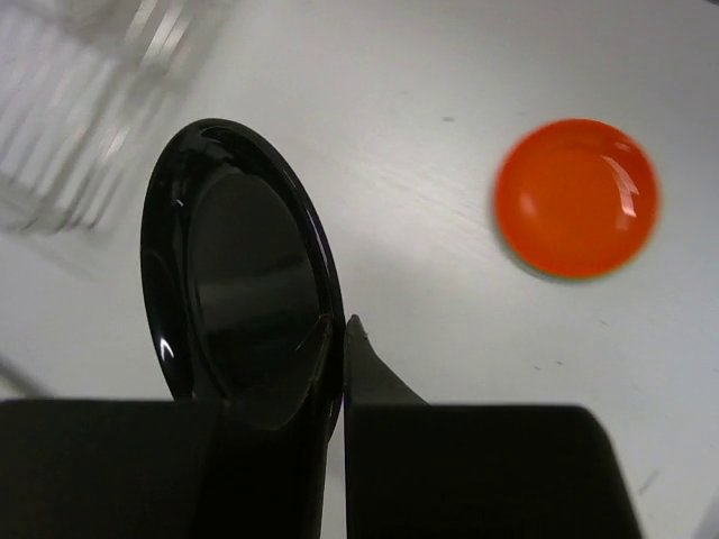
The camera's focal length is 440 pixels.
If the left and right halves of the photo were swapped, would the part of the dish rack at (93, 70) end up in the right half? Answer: Yes.
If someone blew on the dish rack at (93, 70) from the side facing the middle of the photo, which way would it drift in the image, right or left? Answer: Left.
